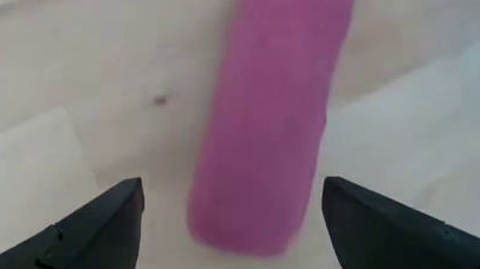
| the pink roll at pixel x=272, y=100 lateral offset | 2 cm right. |
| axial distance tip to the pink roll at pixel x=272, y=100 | 4 cm. |
